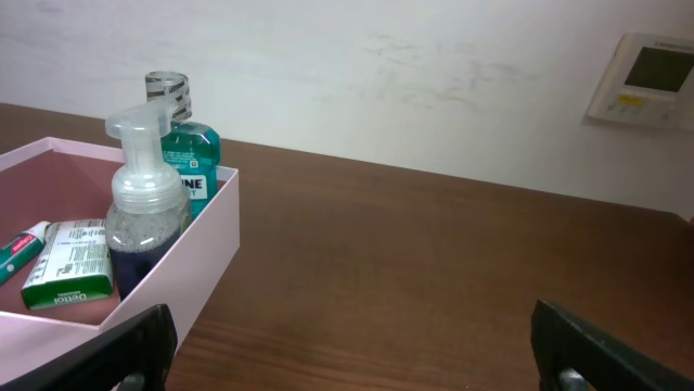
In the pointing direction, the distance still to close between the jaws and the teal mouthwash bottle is 20.7 cm.
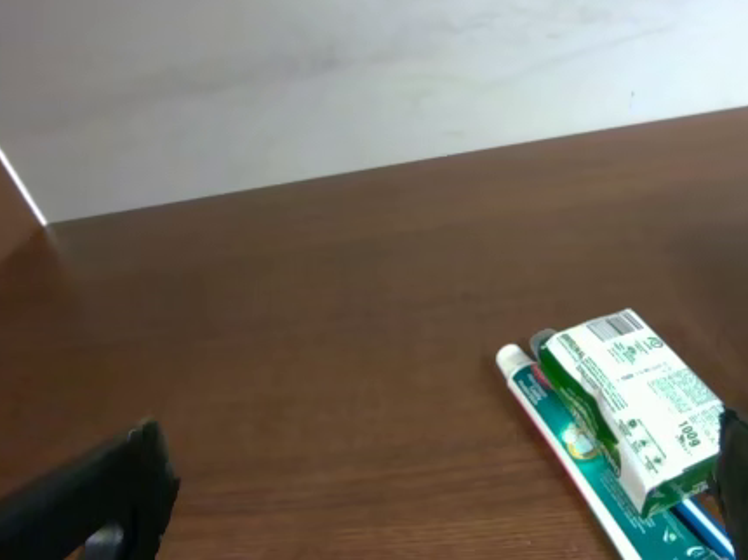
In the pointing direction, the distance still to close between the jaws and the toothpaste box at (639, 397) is 12.1 cm.
